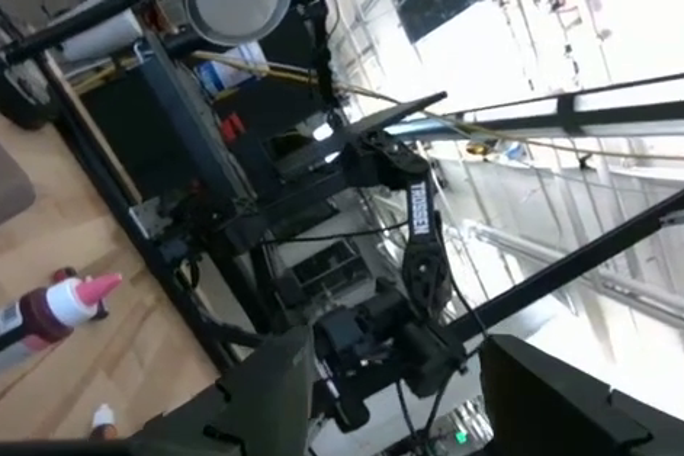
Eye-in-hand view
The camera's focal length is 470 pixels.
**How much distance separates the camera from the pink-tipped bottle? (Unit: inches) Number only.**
11.0

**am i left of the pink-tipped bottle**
No.

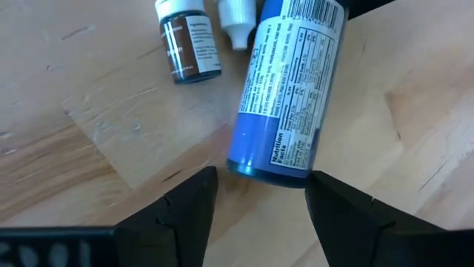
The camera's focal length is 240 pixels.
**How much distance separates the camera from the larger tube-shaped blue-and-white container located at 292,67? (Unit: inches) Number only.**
3.5

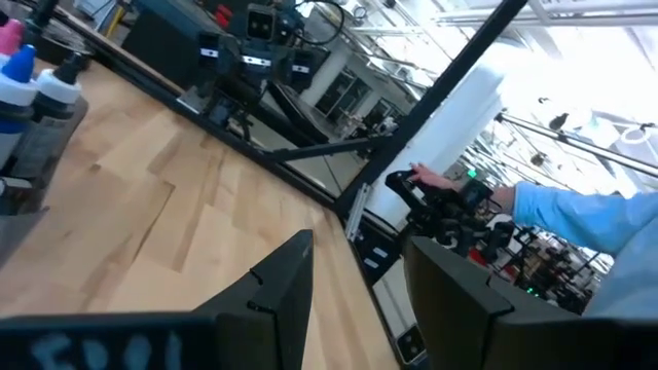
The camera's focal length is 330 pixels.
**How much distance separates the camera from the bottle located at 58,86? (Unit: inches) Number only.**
9.1

